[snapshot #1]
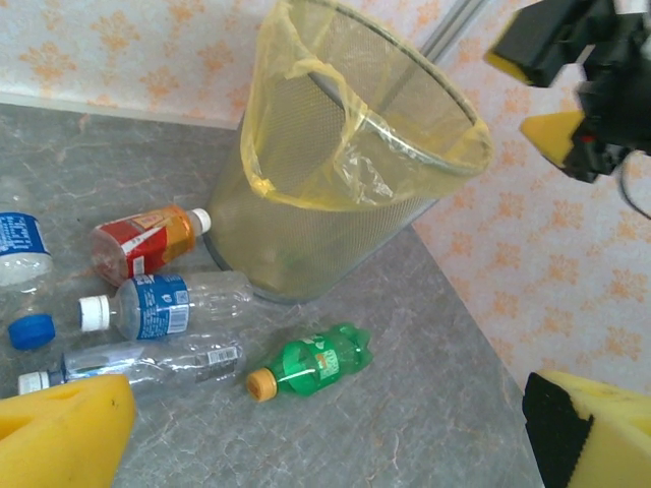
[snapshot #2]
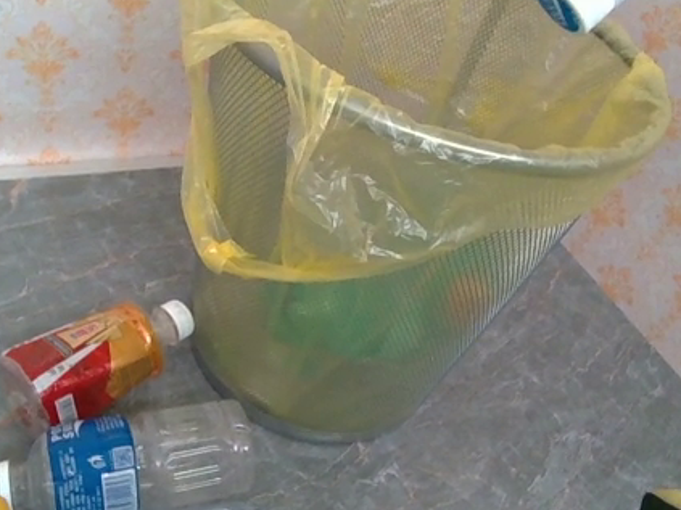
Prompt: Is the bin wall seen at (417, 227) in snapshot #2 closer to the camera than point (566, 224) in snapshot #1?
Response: yes

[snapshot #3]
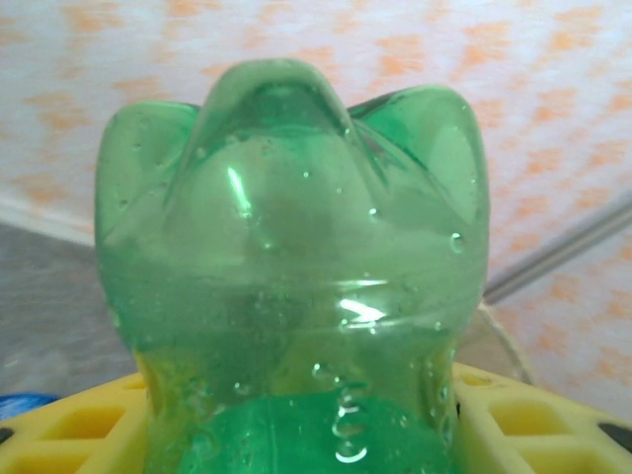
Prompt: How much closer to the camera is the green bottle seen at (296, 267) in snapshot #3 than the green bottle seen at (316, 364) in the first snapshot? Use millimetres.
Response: 350

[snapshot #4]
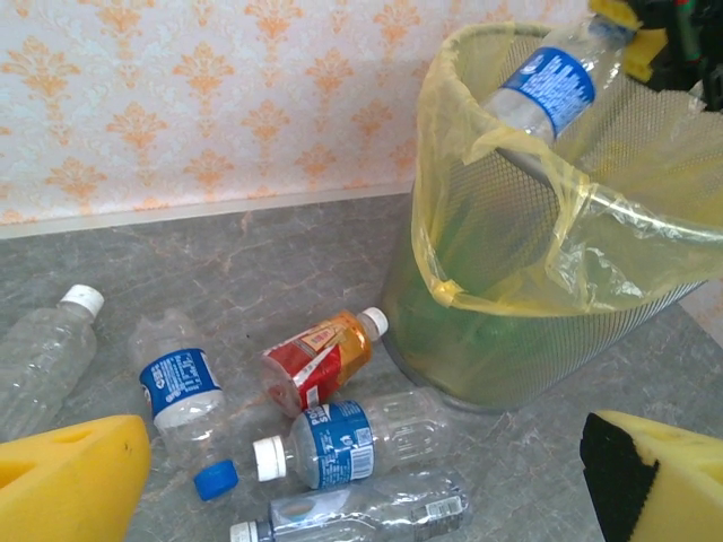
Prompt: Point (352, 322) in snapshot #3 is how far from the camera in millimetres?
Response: 66

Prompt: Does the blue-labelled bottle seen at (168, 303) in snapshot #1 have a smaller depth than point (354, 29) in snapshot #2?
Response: yes

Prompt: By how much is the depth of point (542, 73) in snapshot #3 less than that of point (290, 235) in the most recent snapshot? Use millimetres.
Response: 106

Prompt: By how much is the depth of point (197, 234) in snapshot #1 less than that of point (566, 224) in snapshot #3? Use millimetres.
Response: 195

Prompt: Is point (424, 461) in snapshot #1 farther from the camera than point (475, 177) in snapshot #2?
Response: yes

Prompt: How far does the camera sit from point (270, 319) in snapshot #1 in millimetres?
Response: 497

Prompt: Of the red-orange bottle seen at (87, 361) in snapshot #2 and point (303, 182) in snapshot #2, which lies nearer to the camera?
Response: point (303, 182) in snapshot #2

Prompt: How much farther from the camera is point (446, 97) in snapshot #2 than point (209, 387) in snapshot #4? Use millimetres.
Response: 140

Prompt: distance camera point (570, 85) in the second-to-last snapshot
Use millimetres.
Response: 465

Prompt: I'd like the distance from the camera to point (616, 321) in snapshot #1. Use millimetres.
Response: 632

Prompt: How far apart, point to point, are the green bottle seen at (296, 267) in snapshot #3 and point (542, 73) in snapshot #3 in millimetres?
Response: 509

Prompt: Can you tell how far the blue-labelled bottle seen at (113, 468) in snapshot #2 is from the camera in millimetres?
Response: 346

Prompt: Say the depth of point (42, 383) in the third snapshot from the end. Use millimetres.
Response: 369

